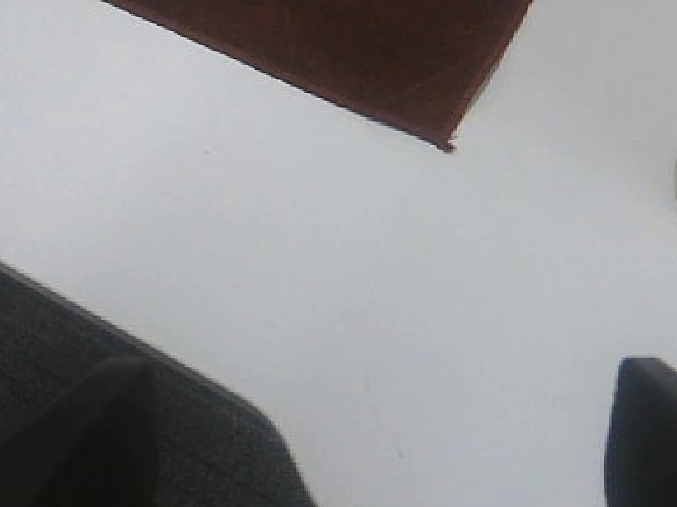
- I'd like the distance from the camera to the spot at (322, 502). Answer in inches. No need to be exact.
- Roughly 13 inches from the viewpoint.
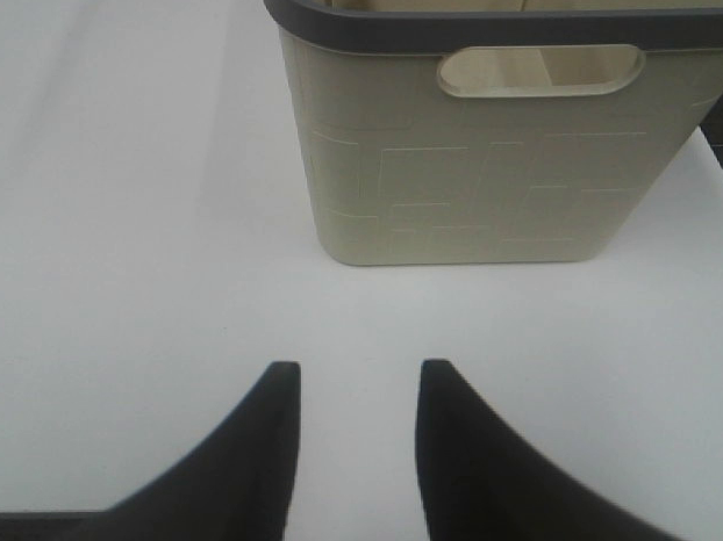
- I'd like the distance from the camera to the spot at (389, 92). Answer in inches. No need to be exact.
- Roughly 11 inches from the viewpoint.
